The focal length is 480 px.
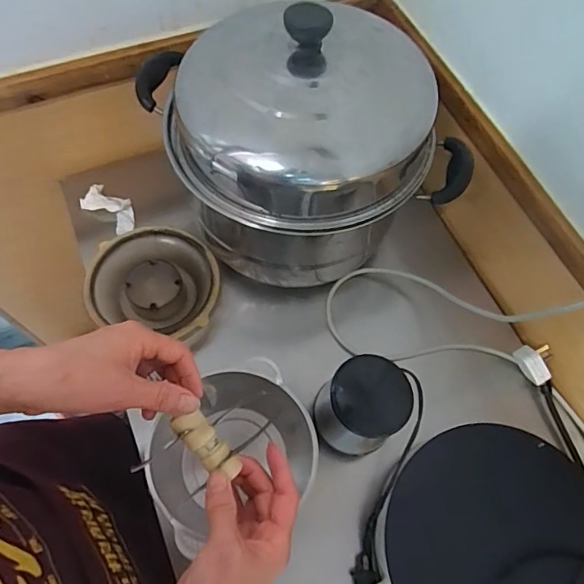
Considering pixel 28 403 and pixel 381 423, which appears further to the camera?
pixel 381 423

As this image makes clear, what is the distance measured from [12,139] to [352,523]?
0.674 meters

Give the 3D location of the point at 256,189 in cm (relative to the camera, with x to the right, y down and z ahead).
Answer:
(-3.7, -10.6, 49.5)

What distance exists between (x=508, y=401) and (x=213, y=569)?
47.9cm

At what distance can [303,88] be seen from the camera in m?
0.465

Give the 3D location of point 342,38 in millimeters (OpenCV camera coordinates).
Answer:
(52, -263, 496)

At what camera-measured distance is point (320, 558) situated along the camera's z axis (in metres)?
0.565

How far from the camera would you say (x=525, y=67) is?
785mm

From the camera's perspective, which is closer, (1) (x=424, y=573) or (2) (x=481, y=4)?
(1) (x=424, y=573)

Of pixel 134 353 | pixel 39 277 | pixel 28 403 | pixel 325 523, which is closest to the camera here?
pixel 28 403

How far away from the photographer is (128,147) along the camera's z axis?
746mm

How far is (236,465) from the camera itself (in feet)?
1.276

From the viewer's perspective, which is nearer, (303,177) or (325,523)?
(303,177)

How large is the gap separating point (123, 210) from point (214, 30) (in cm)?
30.0

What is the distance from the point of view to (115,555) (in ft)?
1.605

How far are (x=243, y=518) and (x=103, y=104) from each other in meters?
0.557

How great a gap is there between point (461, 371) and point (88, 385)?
52.3cm

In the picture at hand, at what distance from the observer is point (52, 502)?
0.433 metres

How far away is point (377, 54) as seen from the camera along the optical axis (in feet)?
1.624

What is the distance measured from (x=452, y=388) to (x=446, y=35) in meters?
0.553

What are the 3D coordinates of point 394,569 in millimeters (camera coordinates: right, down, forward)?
(111, 299, 516)

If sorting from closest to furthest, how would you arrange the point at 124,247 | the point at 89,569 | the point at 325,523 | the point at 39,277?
the point at 89,569 → the point at 325,523 → the point at 124,247 → the point at 39,277

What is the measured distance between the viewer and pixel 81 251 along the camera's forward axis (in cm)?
88.0
